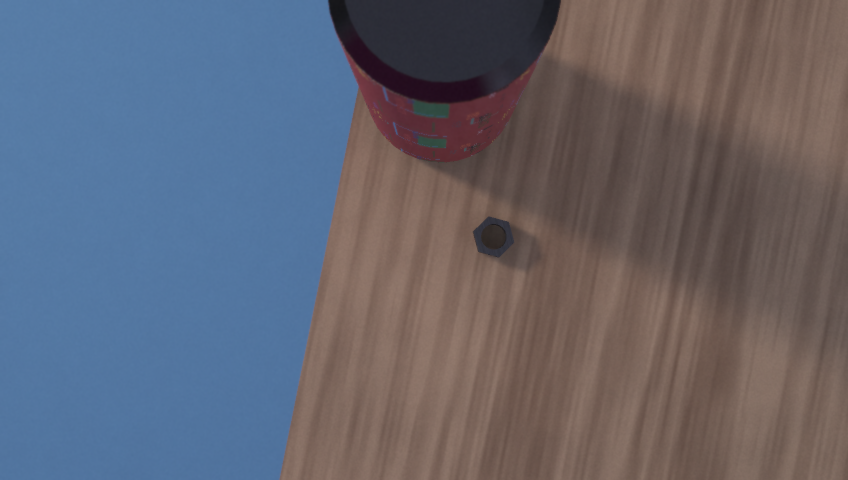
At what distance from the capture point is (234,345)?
3.483 ft

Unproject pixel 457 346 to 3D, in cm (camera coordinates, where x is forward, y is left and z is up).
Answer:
(35.0, -1.2, -3.8)

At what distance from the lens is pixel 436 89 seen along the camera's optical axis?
219 millimetres

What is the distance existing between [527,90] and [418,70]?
14.0 centimetres

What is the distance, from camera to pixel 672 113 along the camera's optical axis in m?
0.351

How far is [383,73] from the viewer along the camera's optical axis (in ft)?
0.722

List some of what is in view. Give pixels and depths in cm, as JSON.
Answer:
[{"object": "can", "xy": [443, 67], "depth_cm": 21.8}]

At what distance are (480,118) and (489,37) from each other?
41mm

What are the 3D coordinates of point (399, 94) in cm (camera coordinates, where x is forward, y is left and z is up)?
(22.3, 0.6, 3.3)

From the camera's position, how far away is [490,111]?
0.252 metres

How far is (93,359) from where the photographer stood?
106.3 centimetres

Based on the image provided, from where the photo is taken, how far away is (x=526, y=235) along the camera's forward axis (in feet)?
1.151

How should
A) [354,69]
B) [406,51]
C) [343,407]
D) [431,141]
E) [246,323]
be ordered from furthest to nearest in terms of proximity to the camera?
[246,323]
[343,407]
[431,141]
[354,69]
[406,51]

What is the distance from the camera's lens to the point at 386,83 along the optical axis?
0.726 ft

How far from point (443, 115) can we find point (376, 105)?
0.111 ft

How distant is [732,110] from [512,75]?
6.24 inches

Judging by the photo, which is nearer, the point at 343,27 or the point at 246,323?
the point at 343,27

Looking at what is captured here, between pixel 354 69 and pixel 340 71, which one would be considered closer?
pixel 354 69
